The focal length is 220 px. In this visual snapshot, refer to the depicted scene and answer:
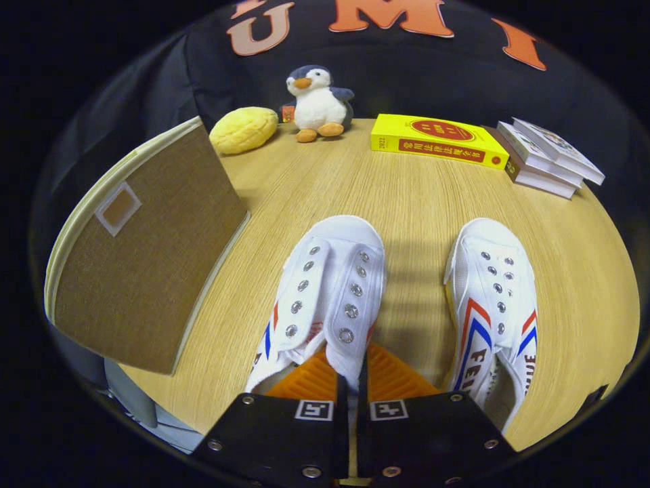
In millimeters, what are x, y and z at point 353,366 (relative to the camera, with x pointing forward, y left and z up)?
(101, -13, -75)

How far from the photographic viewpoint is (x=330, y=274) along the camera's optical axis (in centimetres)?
14.1

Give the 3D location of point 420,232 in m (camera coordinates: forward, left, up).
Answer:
(0.235, -0.108, 0.016)

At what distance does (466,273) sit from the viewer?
0.479 ft

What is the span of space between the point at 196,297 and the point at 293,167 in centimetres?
29.1

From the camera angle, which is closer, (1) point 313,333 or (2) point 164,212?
(1) point 313,333

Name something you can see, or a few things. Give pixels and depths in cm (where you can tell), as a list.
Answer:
- yellow bun-shaped toy (244, 131): 40.5 cm
- storage box (147, 257)
- penguin plush (318, 102): 37.8 cm
- yellow book (436, 139): 31.2 cm

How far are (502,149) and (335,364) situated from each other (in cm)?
47.3

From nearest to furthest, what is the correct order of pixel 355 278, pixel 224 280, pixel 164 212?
pixel 355 278
pixel 164 212
pixel 224 280

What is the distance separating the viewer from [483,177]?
287 mm

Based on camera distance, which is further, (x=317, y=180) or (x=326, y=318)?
(x=317, y=180)

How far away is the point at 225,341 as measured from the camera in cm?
18.7

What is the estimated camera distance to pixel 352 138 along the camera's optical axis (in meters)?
0.422

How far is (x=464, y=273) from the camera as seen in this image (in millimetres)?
148

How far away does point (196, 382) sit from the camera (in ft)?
0.516

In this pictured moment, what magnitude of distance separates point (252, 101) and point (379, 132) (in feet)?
2.269

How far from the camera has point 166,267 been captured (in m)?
0.170

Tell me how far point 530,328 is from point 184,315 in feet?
1.054
